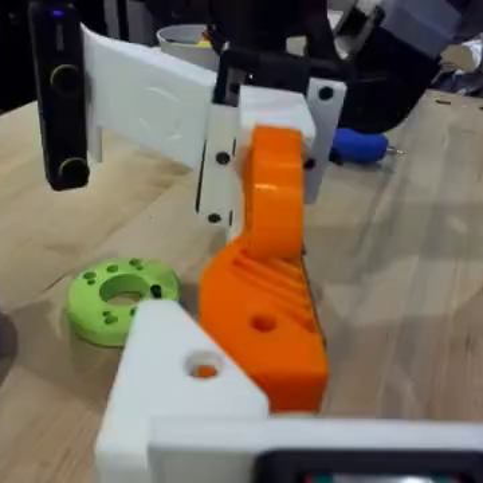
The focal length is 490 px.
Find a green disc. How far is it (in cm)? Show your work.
Position in the image: (141, 279)
Endpoints: (76, 330), (158, 262)
Span in pixels = √((158 - 76)² + (330 - 262)²) = 107 px
Real span ≈ 8.6 cm
Depth = focal length · real span / span in pixels = 490 · 8.6 / 107 = 39.4 cm
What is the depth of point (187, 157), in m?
0.287
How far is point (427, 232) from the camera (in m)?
0.513
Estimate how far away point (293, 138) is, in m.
0.190
